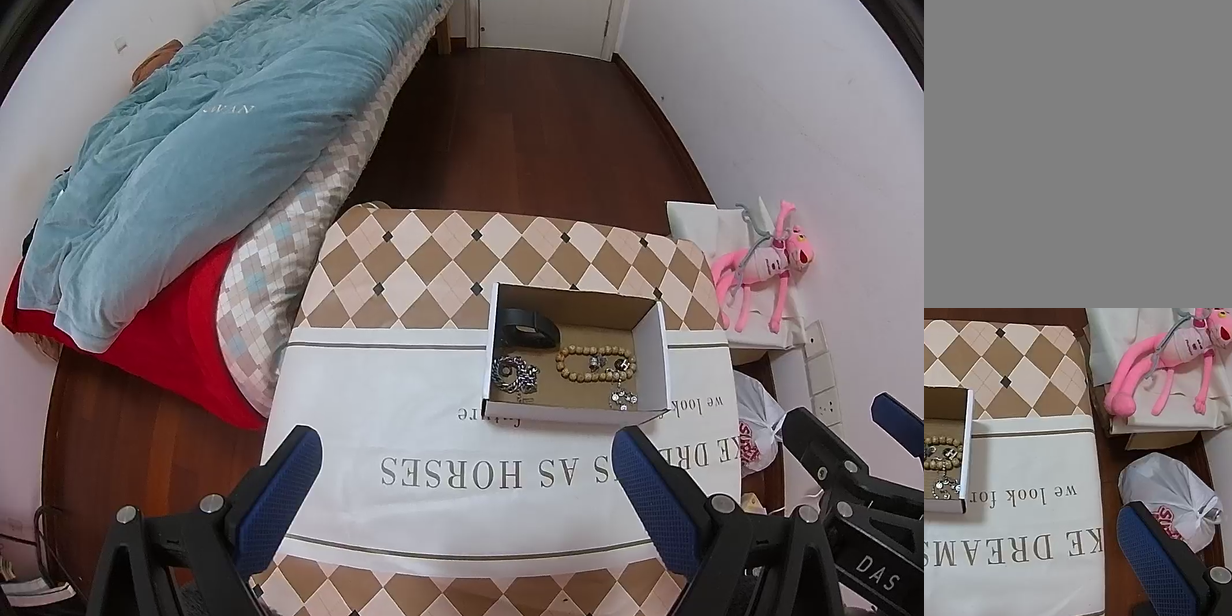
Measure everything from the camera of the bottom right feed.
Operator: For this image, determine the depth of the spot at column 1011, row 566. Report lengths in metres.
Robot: Depth: 0.345 m.
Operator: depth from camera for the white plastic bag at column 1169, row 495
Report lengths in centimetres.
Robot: I'd say 77.5 cm.
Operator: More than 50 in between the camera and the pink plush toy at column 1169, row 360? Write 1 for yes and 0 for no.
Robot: 0
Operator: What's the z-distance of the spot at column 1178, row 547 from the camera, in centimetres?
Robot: I'd estimate 9.5 cm.
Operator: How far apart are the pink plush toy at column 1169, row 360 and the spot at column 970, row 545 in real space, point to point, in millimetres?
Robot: 693 mm
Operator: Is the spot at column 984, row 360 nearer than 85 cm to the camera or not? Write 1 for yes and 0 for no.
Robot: 1
